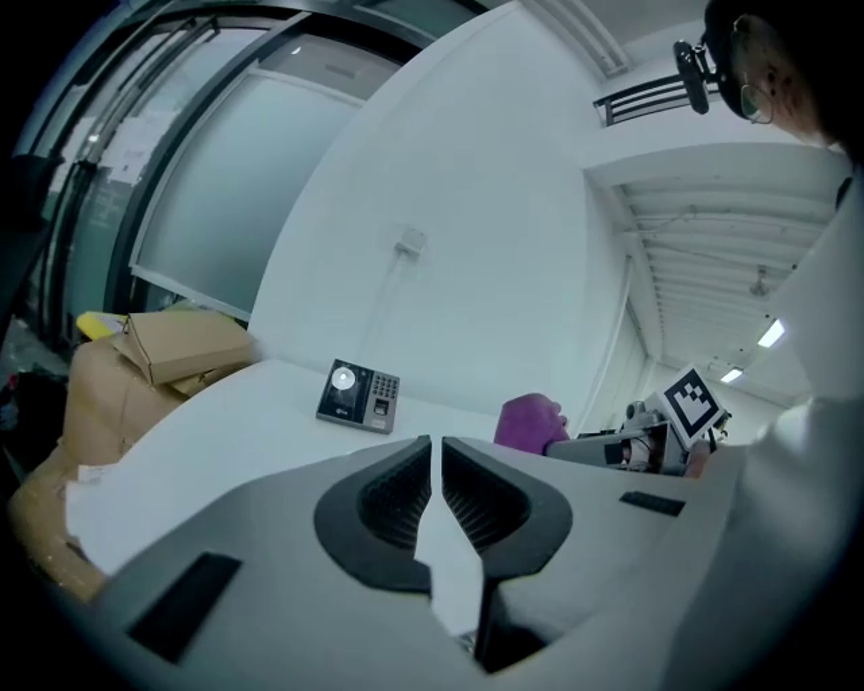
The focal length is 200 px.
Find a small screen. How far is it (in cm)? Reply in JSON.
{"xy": [358, 396], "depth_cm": 40.2}
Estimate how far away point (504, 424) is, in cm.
22.1
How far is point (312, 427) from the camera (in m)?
0.331
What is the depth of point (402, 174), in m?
0.565
